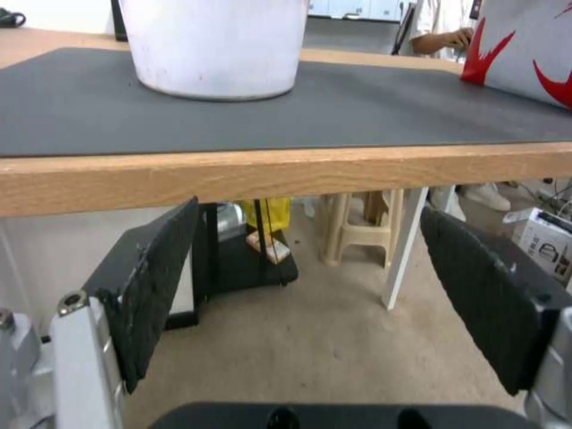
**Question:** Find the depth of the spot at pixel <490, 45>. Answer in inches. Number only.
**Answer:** 20.3

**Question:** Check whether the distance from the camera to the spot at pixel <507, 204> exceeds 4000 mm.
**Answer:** No.

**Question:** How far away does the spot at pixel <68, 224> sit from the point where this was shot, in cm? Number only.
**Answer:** 83.8

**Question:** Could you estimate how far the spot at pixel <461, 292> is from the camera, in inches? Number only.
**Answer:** 4.0

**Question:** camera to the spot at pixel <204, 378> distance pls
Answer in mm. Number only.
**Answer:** 975

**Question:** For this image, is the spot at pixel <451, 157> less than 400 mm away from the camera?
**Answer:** Yes.

